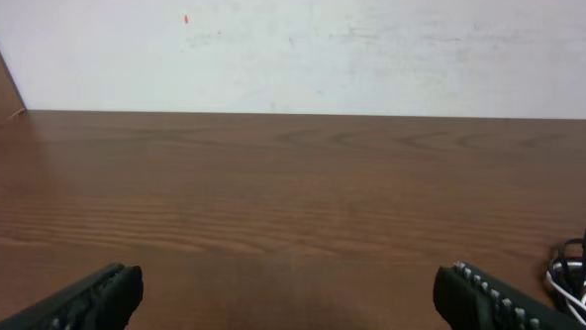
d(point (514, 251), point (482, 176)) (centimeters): 14
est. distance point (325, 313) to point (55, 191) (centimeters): 37
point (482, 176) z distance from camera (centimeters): 44
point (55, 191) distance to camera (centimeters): 41
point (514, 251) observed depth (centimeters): 32
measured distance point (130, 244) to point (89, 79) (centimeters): 42
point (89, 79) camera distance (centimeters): 60
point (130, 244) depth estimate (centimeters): 33
